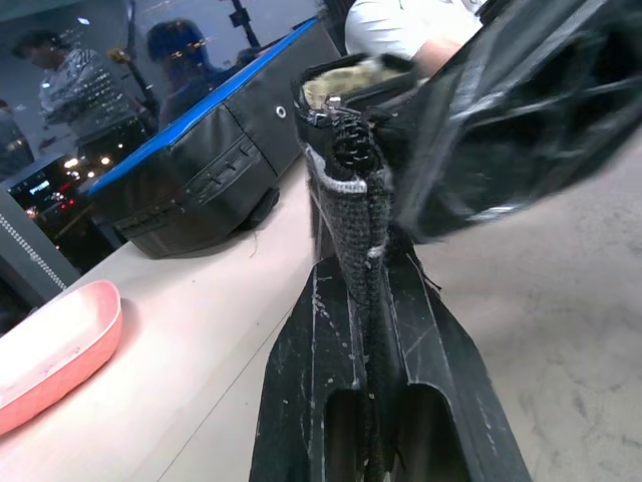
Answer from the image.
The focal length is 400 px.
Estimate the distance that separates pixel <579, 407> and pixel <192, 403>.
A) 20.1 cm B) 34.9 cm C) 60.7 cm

A

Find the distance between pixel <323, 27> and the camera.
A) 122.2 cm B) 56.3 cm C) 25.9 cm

B

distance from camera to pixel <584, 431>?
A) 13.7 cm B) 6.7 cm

A

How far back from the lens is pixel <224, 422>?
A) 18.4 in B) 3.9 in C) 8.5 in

C

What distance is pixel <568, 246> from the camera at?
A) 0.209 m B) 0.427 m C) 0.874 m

A

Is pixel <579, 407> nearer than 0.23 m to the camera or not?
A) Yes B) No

A

